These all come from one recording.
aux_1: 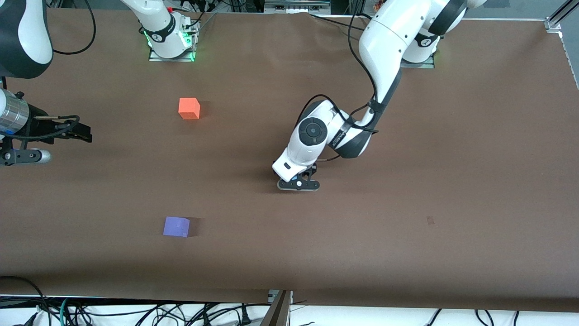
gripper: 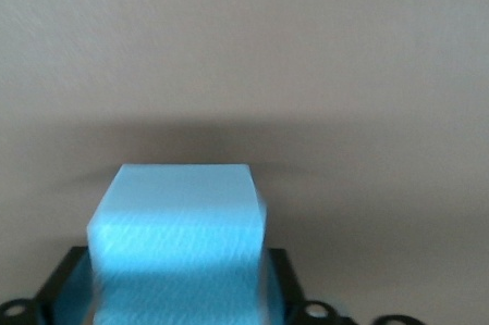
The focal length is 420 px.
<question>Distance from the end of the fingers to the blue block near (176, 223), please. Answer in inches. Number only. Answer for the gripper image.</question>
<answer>1.1</answer>
